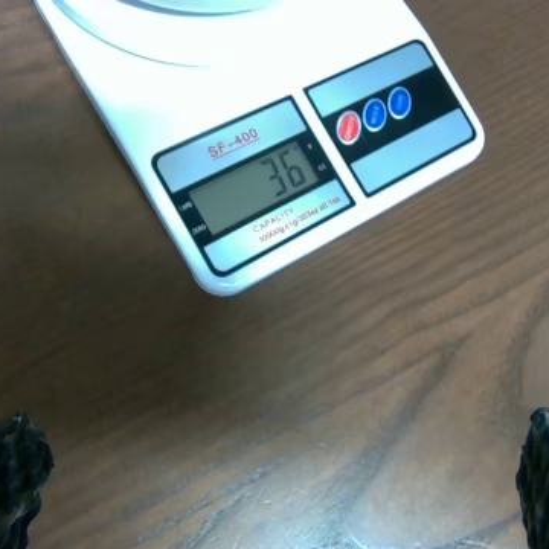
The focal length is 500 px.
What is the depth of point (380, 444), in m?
0.20
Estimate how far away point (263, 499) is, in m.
0.18
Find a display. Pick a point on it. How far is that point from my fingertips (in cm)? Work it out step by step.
Where the fingertips would meet: at (282, 450), depth: about 9.5 cm
Display: at (278, 174), depth: about 20.4 cm
Ahead = object depth - fingertip depth = 20.4 - 9.5 = 10.9 cm
Right of the fingertips: about -0.3 cm
Down from the fingertips: about -7.5 cm
Total distance = sqrt(ahead^2 + right^2 + down^2) = sqrt(10.9^2 + (-0.3)^2 + (-7.5)^2) = 13.2 cm
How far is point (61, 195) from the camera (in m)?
0.20
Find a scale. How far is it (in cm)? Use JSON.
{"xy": [285, 109], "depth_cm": 21.0}
